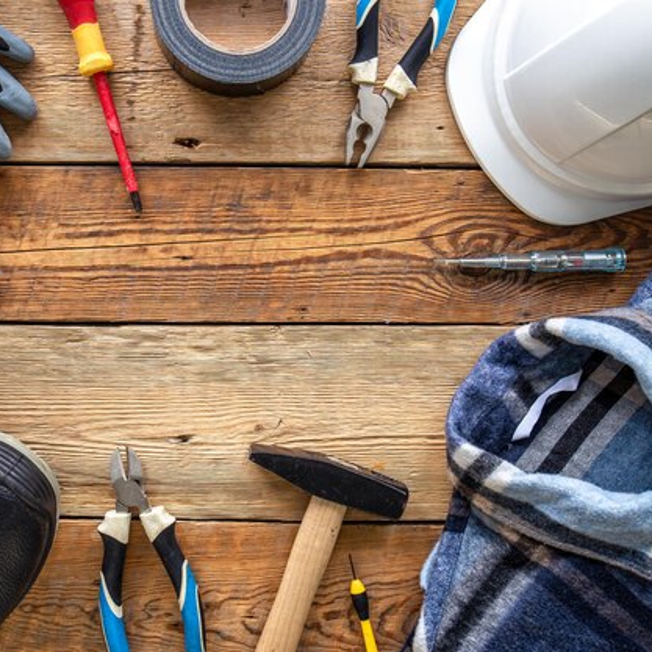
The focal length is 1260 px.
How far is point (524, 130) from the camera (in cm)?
86.9
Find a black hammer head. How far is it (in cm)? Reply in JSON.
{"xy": [335, 479], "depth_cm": 87.0}
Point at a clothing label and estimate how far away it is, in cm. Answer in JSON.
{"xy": [543, 401], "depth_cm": 88.5}
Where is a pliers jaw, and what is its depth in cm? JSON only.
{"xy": [368, 122], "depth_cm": 88.9}
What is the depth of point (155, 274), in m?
0.903
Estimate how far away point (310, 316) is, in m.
0.906
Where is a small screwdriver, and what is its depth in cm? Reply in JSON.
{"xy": [548, 261], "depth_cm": 89.4}
